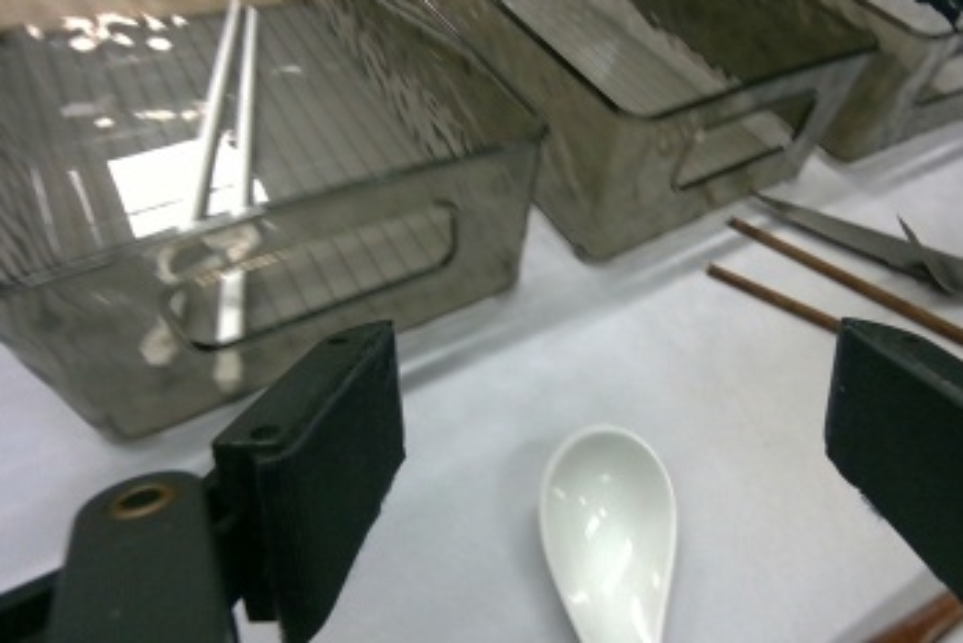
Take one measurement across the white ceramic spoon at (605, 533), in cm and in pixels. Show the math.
True size ≈ 4.1 cm
Endpoints: (542, 533), (677, 533)
Apparent size = 677 − 542 = 135 px
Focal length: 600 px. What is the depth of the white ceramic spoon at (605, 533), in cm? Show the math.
Distance from the camera = focal length × true size / apparent size = 600 × 4.1 / 135 = 18.2 cm
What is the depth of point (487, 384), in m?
0.217
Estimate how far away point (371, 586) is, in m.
0.170
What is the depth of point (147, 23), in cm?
31.7
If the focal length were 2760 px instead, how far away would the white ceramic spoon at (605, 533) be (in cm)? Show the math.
Distance from the camera = focal length × true size / apparent size = 2760 × 4.1 / 135 = 83.8 cm
